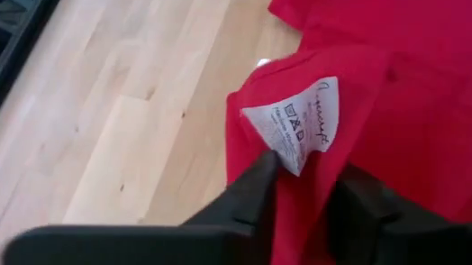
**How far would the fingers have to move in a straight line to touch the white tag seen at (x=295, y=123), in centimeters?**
2.1 centimetres

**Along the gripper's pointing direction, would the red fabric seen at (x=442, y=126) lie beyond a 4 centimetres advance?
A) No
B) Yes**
B) Yes

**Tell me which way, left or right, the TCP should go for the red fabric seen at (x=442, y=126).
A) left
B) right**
B) right

